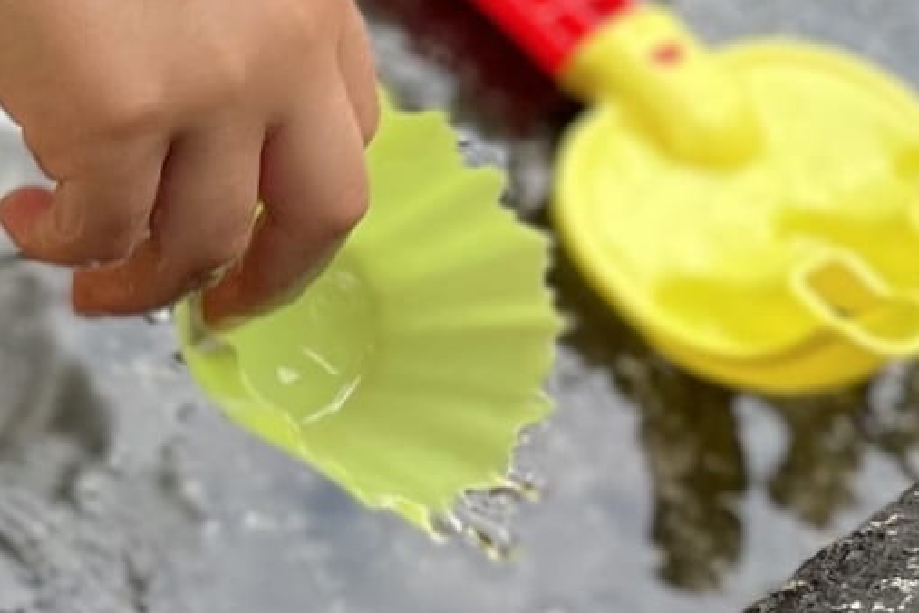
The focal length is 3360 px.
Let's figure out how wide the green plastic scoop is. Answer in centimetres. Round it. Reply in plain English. Best guess: 7 cm.
